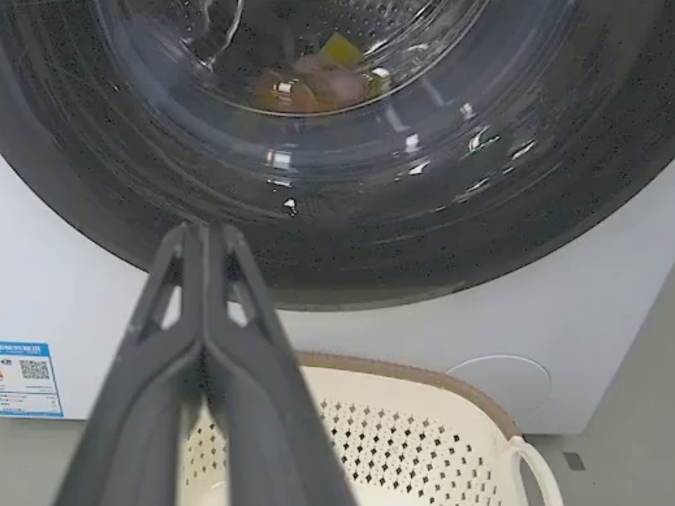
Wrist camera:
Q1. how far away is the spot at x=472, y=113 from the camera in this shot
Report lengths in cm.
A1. around 47.3 centimeters

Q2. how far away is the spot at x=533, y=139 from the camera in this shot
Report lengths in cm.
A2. around 44.5 centimeters

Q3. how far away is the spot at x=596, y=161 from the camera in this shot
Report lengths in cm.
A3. around 44.9 centimeters

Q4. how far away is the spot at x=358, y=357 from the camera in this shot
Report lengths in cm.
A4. around 60.2 centimeters

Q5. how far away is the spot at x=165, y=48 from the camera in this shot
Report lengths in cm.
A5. around 43.2 centimeters

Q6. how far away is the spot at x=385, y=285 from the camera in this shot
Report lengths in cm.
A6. around 49.2 centimeters

